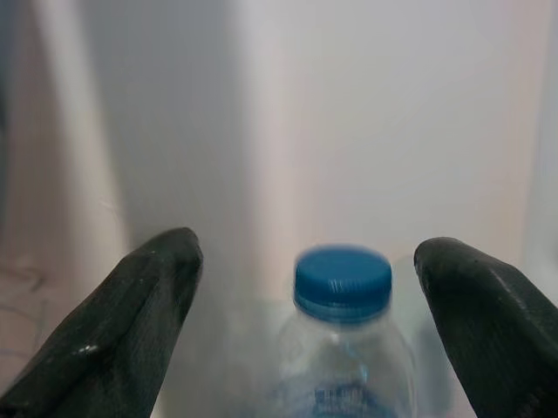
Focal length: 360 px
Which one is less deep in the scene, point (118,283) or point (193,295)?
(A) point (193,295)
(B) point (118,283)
B
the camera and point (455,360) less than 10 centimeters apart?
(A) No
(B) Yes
B
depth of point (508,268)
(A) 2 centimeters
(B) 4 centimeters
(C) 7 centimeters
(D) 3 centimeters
C
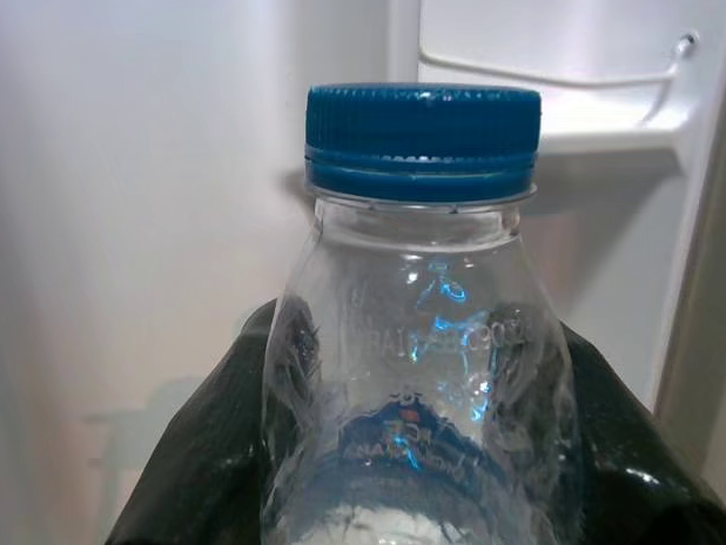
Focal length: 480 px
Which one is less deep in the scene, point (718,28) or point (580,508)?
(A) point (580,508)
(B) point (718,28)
A
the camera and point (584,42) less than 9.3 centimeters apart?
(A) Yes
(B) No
B
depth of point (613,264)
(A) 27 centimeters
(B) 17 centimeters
A
